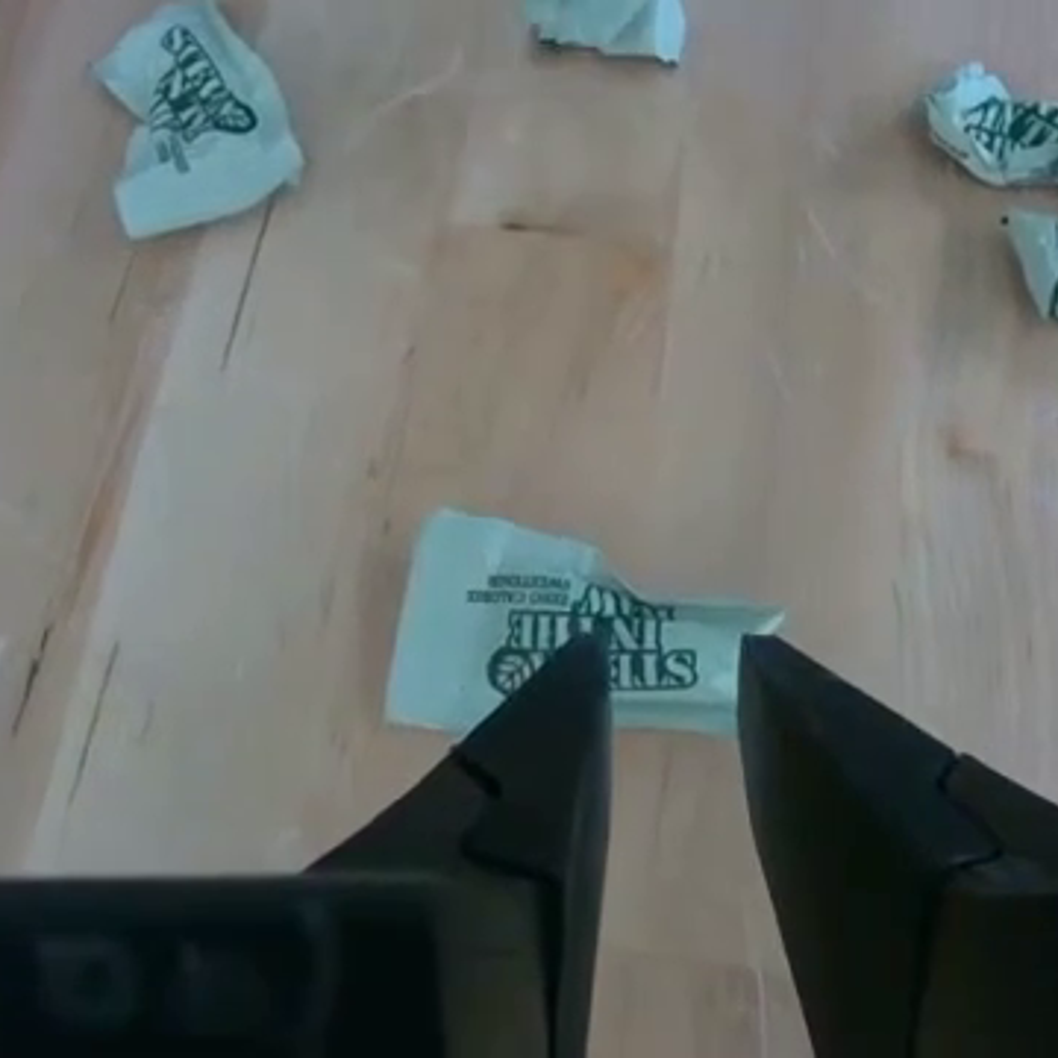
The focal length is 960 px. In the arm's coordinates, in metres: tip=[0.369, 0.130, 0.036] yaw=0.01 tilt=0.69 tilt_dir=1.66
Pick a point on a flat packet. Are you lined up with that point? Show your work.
Flat packet: pixel (521, 633)
Going straight down, the gripper lands at: (688, 729)
Offset right in the image ≈ -0.026 m
Offset up in the image ≈ 0.015 m
Image right, in the arm's axes = (cos(yaw), sin(yaw)) = (cos(0.01), sin(0.01)) = (1.000, 0.010)
Image up, in the arm's axes = (-sin(yaw), cos(yaw)) = (-0.010, 1.000)
Move = offset right × image right + offset up × image up = -0.026 × (1.000, 0.010) + 0.015 × (-0.010, 1.000) = (-0.026, 0.015) m
New position = tip + move = (0.369, 0.130) + (-0.026, 0.015) = (0.343, 0.145) m
Length of the move = √((-0.026)² + 0.015²) = 0.030 m
Lined up (within 0.02 m)? 0.030 ≥ 0.02, so no
